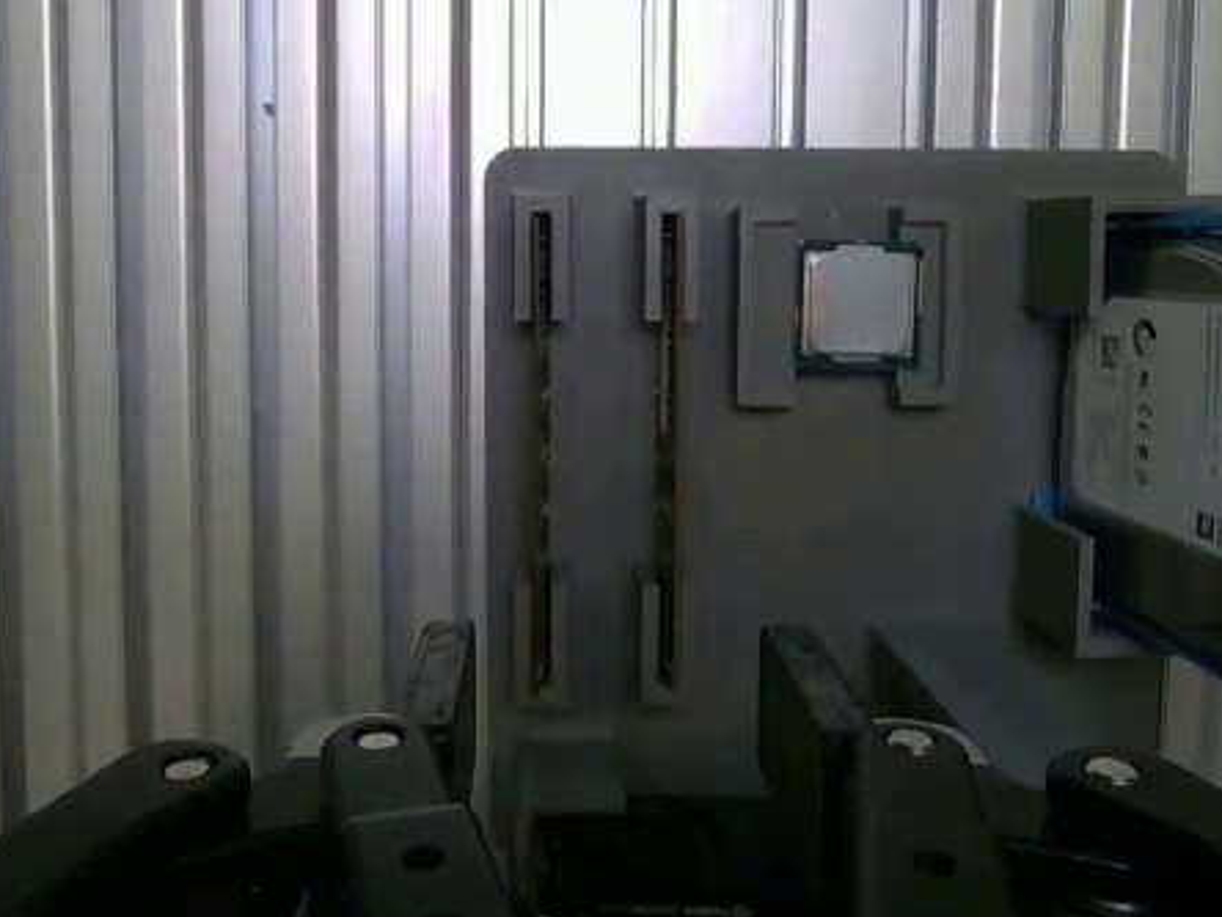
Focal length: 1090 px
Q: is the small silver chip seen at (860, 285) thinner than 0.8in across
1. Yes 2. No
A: 2
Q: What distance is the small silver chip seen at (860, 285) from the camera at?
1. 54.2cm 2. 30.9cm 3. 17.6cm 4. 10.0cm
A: 2
